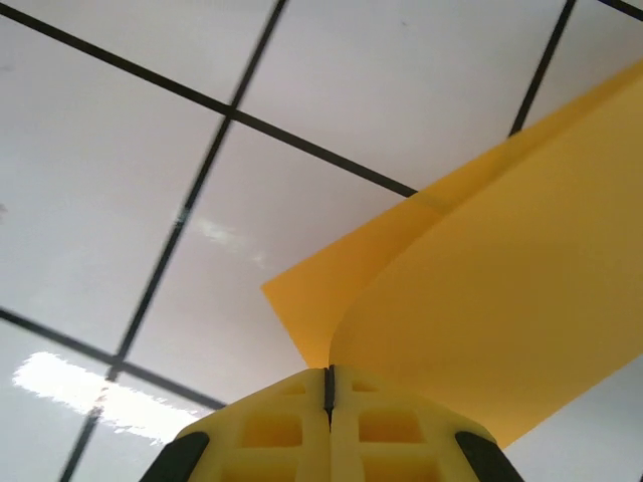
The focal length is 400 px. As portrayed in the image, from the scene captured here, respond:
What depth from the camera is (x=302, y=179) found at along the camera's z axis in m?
0.146

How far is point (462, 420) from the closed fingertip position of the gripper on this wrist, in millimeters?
35

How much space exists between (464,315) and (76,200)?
14.1cm

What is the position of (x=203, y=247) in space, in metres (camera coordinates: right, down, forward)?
(-0.043, 0.001, 0.144)

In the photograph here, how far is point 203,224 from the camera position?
14.4cm

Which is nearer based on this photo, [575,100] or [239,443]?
[239,443]

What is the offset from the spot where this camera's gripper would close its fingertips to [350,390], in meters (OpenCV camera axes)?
(0.004, -0.006, -0.015)

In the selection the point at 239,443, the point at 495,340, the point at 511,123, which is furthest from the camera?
the point at 511,123

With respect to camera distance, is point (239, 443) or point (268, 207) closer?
point (239, 443)

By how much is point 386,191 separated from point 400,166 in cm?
1.1

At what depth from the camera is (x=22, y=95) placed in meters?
0.142

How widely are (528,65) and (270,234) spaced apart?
117 millimetres

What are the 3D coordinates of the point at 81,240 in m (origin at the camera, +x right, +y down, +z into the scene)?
(-0.087, -0.002, 0.142)

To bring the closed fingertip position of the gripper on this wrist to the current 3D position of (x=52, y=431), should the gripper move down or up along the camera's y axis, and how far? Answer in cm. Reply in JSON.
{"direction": "down", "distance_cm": 3.2}

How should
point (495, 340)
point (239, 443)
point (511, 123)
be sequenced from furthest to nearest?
1. point (511, 123)
2. point (495, 340)
3. point (239, 443)

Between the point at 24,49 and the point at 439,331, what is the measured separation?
17.7cm

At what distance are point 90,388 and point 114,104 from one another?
4.05 inches

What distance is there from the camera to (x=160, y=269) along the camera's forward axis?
143 millimetres

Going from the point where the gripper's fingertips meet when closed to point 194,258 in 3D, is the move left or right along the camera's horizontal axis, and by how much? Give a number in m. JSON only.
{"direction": "left", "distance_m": 0.048}

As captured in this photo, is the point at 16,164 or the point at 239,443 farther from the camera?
the point at 16,164

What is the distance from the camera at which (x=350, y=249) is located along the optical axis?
14.7cm

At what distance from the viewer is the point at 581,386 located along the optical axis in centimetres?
13.6

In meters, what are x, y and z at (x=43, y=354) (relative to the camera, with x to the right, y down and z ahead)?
(-0.100, 0.039, 0.141)

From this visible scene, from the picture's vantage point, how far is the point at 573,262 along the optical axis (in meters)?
0.125

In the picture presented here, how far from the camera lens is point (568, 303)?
12.8 centimetres

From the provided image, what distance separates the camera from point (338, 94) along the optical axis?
0.481 feet

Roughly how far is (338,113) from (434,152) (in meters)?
0.039
